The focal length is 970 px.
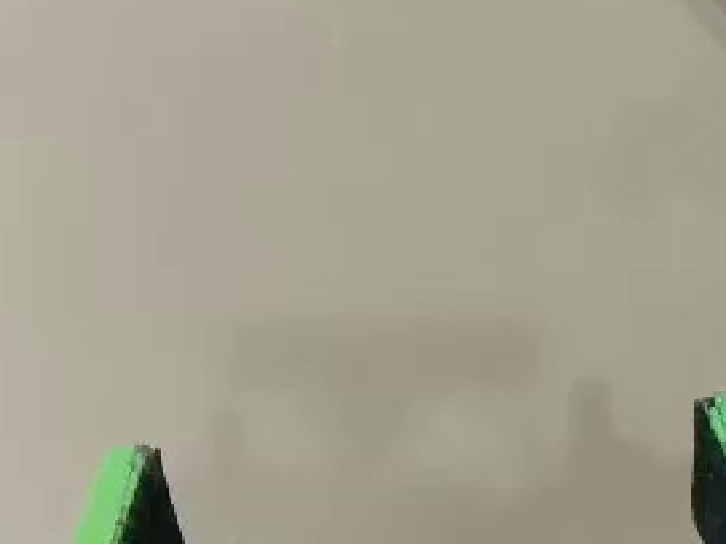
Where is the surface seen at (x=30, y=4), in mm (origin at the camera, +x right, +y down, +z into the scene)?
(-102, -79, 276)

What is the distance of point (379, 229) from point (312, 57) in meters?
0.050

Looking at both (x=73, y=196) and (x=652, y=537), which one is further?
(x=73, y=196)

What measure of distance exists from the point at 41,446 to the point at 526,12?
18.5 cm

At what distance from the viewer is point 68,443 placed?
27.1 centimetres

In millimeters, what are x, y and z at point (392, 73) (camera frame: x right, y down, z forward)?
(8, -53, 254)

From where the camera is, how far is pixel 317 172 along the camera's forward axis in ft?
0.845

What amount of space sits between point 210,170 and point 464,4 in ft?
0.271

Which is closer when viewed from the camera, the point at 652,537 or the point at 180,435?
the point at 652,537

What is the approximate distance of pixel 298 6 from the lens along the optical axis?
25.9 cm

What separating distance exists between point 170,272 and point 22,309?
0.161ft

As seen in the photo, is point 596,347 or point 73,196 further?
point 73,196

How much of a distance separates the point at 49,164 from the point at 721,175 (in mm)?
188

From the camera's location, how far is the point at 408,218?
0.830ft

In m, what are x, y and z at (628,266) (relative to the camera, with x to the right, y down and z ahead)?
(0.068, -0.001, 0.242)

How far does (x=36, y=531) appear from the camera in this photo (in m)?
0.273

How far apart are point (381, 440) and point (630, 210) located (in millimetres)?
88

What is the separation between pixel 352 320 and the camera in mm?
255

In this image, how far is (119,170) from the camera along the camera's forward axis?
26.9cm

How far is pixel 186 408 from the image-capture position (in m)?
0.264

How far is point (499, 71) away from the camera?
24.9cm
